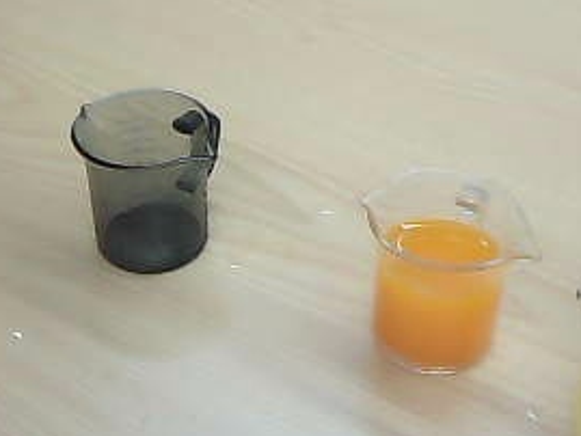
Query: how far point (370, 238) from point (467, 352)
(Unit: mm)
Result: 86 millimetres
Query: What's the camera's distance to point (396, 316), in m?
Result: 0.384 metres
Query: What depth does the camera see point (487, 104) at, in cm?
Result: 54.3 centimetres
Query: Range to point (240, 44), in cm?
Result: 58.7 centimetres
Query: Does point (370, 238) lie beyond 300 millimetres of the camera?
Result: yep
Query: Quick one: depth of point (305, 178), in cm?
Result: 48.9 centimetres
